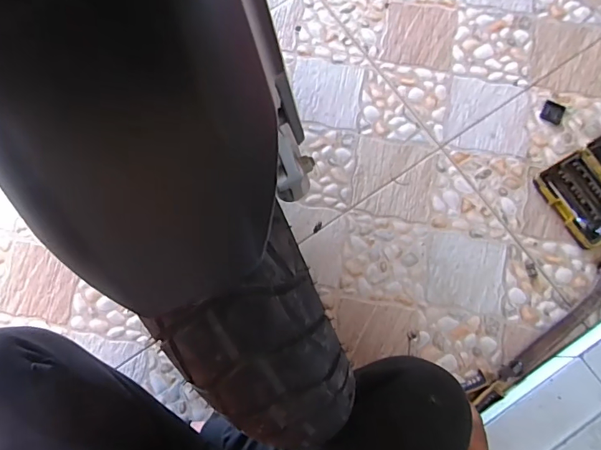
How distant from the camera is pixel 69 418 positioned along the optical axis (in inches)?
17.54

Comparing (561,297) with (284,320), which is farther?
(561,297)

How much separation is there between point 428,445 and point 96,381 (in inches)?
15.32

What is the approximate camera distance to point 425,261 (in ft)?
2.454

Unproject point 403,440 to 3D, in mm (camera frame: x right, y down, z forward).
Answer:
(112, 236, 454)

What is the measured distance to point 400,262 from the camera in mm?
744

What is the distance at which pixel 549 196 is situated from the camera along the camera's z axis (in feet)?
2.536

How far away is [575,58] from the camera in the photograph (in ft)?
2.879

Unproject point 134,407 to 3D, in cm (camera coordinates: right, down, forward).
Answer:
(-20.5, 22.6, 51.3)

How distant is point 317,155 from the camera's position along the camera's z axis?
80.3 cm

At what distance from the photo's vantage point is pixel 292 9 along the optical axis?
88.3cm

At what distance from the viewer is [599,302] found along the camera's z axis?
727 mm

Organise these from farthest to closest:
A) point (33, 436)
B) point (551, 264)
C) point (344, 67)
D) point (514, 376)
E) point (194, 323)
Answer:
point (344, 67), point (551, 264), point (514, 376), point (33, 436), point (194, 323)

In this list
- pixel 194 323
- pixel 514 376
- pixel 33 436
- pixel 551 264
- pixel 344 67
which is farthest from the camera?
pixel 344 67

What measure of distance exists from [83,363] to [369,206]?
507 millimetres

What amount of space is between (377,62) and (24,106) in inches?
28.95

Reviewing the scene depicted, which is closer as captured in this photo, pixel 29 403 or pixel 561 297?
pixel 29 403

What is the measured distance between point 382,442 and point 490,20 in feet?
2.639

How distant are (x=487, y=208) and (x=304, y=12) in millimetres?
500

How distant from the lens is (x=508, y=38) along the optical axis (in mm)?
874

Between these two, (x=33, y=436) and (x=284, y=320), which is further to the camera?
(x=33, y=436)

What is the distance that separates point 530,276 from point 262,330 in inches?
25.34

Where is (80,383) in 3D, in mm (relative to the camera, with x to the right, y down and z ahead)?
(-251, 182, 475)
